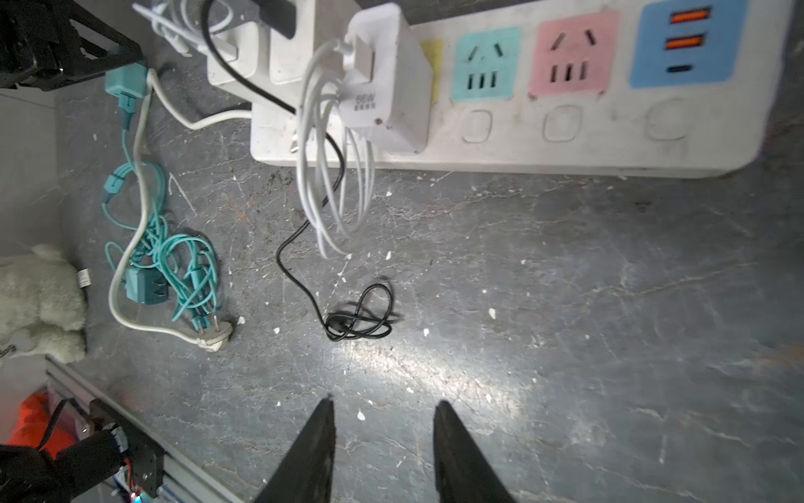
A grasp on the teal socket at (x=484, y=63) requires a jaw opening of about 3.4 cm.
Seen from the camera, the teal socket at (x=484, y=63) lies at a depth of 15.6 cm.
